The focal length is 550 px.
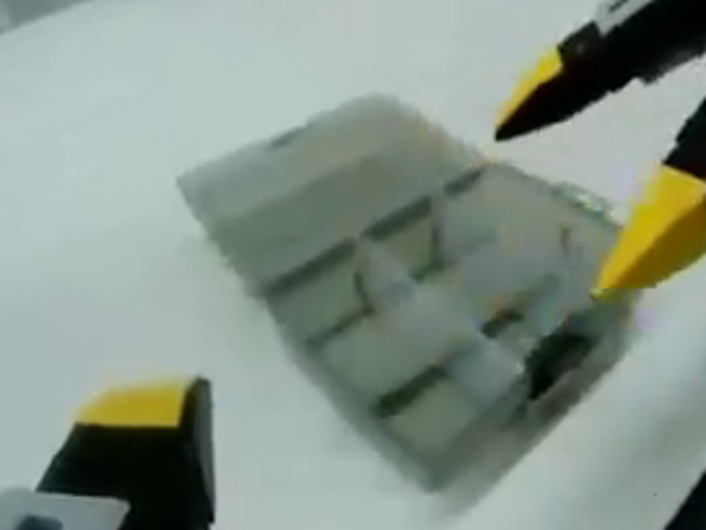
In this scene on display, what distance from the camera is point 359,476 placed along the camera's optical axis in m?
0.237

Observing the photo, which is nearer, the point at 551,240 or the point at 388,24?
the point at 551,240

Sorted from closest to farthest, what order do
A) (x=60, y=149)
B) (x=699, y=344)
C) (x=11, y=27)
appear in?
(x=699, y=344), (x=60, y=149), (x=11, y=27)

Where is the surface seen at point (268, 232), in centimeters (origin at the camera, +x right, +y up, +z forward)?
(-4.8, 1.7, 31.2)

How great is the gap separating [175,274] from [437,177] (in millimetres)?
180

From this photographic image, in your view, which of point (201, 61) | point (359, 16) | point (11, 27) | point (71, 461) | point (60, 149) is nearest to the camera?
point (71, 461)

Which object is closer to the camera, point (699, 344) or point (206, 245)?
point (699, 344)

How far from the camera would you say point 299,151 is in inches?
14.64

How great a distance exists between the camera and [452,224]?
29.7 cm

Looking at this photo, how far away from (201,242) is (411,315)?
17.0cm

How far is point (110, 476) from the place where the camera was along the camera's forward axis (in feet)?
0.268

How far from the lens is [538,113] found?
0.223 meters

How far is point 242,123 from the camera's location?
483mm

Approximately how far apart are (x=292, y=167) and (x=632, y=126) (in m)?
0.283

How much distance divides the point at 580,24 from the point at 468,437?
577mm

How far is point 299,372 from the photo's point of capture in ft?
0.932

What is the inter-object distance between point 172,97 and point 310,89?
152 millimetres

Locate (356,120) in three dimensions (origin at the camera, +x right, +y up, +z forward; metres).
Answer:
(0.002, 0.102, 0.386)

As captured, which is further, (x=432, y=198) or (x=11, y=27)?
(x=11, y=27)

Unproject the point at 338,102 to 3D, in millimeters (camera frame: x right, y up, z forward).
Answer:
(-15, 147, 490)

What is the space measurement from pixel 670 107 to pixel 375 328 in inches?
13.67

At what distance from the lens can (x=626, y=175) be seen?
365mm

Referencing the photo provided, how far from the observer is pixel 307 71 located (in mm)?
549
